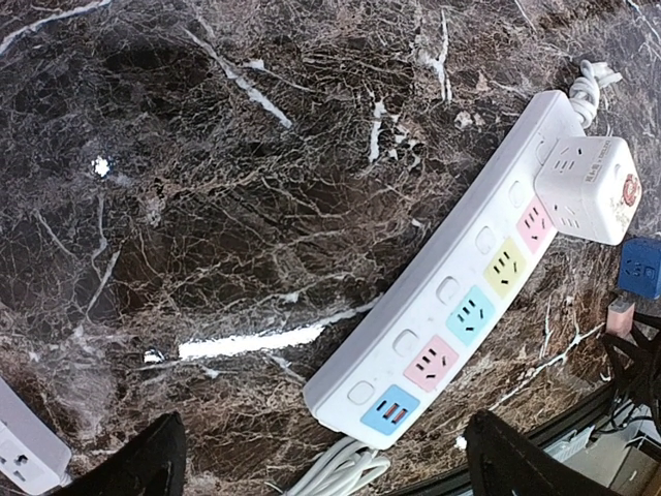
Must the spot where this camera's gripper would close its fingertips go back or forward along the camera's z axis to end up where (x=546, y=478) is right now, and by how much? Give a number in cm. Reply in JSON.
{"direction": "back", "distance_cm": 4.0}

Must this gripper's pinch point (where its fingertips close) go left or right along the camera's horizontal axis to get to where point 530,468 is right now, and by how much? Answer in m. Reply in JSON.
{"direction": "right", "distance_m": 0.043}

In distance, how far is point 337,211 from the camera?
0.212m

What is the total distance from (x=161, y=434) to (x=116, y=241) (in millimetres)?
135

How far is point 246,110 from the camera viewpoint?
0.605 feet

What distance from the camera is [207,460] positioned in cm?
22.1

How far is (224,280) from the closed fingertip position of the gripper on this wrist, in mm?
128

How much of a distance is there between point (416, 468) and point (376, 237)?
0.762 feet

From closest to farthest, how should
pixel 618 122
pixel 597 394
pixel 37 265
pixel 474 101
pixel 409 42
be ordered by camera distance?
pixel 37 265 < pixel 409 42 < pixel 474 101 < pixel 618 122 < pixel 597 394

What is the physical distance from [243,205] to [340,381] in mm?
118

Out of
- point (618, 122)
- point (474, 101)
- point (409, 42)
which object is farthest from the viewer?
point (618, 122)

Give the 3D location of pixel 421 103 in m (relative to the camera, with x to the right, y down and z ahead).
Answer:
(0.066, -0.095, 0.214)

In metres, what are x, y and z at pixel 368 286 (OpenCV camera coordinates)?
(0.030, 0.024, 0.228)

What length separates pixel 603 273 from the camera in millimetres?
318

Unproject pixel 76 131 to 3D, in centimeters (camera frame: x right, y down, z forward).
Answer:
(-13.7, -6.6, 15.8)

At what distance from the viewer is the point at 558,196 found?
19.7cm

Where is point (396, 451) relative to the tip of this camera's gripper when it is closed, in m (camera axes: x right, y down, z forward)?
(0.063, 0.122, 0.179)

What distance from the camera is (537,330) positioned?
29.4 cm

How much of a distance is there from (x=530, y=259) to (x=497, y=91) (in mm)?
129

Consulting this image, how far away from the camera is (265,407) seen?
22.6 centimetres

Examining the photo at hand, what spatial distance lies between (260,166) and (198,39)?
0.084m

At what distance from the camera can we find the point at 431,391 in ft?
0.740

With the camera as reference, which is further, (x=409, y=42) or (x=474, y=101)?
(x=474, y=101)

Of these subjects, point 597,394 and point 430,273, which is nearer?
point 430,273

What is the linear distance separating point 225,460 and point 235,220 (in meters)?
0.177

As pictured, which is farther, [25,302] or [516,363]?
[516,363]

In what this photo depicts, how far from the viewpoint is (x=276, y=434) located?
0.232m
